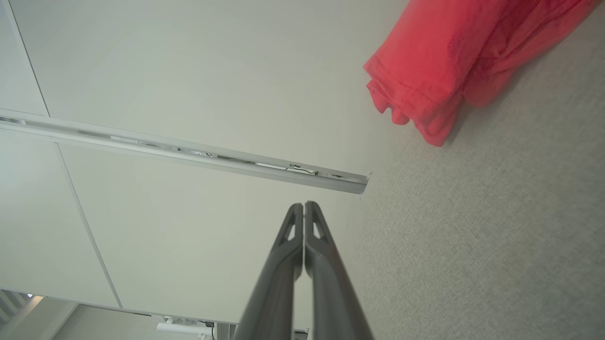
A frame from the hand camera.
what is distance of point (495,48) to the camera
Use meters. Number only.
0.148
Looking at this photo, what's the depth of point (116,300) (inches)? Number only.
42.0
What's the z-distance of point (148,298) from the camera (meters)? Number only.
1.078
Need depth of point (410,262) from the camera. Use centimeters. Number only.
24.3
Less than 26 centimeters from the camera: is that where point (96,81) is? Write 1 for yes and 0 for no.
0
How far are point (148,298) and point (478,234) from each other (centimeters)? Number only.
133.7
